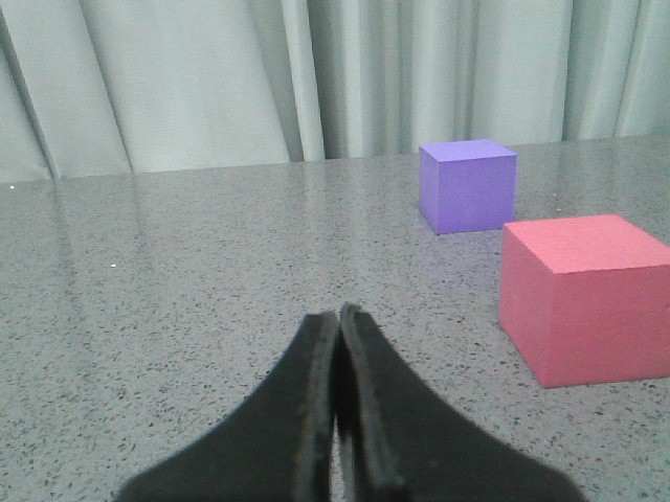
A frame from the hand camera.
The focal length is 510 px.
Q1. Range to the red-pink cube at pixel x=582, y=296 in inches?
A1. It's about 8.6 in away.

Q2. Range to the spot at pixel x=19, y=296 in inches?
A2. It's about 13.9 in away.

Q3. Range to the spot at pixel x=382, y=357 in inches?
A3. It's about 3.7 in away.

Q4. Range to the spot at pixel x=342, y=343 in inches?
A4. It's about 4.2 in away.

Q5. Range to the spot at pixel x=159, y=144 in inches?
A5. It's about 25.3 in away.

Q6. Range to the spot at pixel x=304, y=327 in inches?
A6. It's about 4.3 in away.

